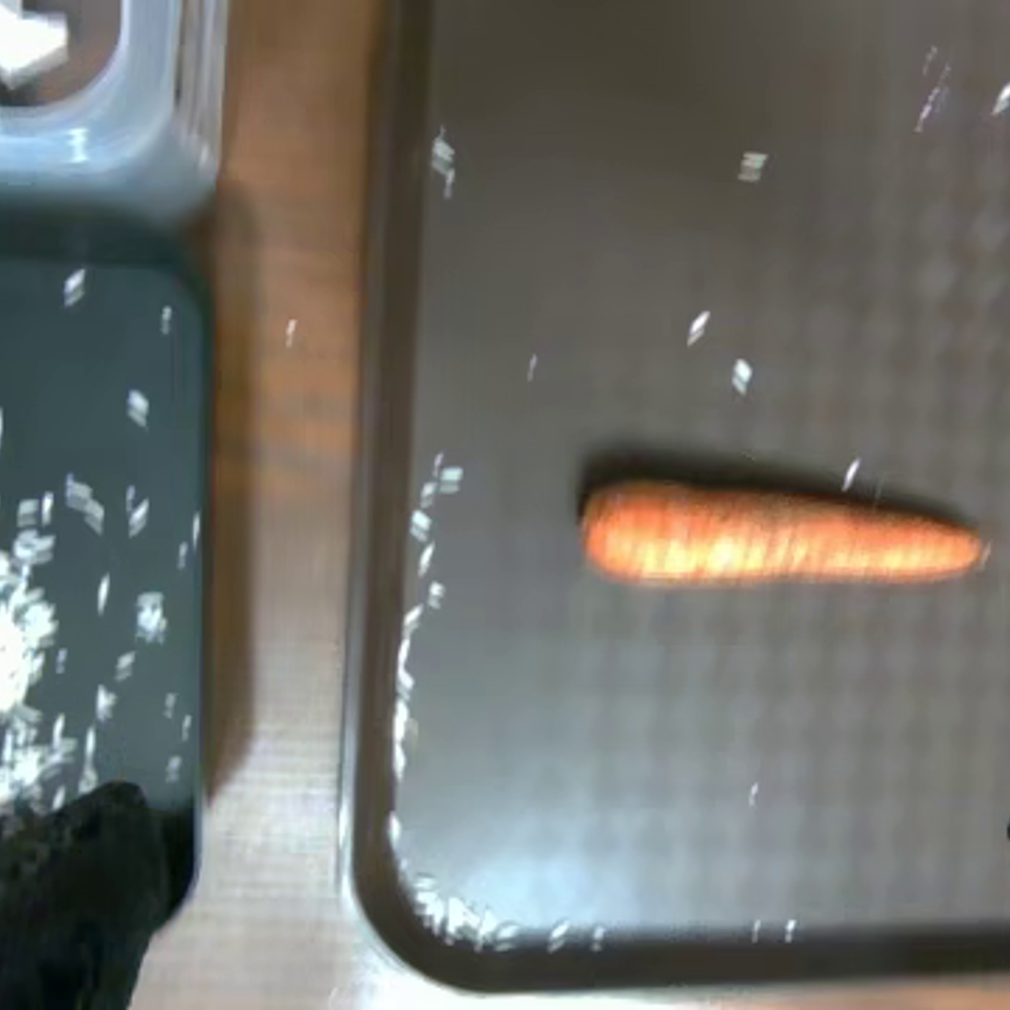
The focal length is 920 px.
**Tell me how far into the scene the carrot stick sits, measured from the camera.**
It's 0.266 meters away.

**Width of the carrot stick greater than 0.06 meters? Return a boolean.**
false

**How far is the black tray at 716,770 located from the carrot stick at 671,534?**
My estimate is 0.082 meters.

